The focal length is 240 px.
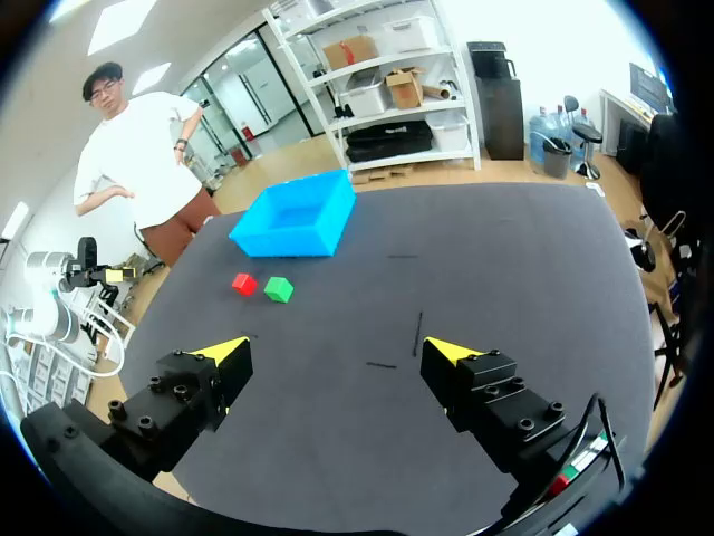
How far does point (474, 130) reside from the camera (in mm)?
1318

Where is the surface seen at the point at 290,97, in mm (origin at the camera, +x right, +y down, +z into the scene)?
(-841, -2536, 2977)

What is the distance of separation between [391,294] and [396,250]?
0.256ft

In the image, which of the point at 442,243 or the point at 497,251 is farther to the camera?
the point at 442,243

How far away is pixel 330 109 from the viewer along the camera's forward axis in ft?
9.275

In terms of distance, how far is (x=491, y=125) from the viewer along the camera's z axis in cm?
129.9

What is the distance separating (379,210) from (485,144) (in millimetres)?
1783

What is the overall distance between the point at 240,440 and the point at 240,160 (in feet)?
14.926

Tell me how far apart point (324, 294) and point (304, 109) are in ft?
12.190

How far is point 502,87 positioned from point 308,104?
2.876 m

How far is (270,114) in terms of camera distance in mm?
3310

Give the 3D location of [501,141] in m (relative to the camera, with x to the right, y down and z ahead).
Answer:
(1.207, -0.920, 1.353)

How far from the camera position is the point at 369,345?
0.277 metres

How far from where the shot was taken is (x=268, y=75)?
2.746 meters

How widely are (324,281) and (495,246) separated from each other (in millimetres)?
270

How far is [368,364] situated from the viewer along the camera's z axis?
0.260 m

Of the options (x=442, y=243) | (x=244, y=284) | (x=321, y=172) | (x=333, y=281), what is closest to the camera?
(x=442, y=243)

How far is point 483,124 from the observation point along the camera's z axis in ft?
4.634

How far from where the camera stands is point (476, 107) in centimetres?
136.4

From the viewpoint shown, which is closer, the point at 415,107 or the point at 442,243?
the point at 442,243

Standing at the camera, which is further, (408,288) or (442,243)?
(442,243)

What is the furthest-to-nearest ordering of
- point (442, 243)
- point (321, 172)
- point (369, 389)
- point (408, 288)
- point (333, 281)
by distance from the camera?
point (321, 172) > point (333, 281) > point (442, 243) > point (408, 288) > point (369, 389)

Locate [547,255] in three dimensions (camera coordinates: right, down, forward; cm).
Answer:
(28.5, -0.8, 24.2)
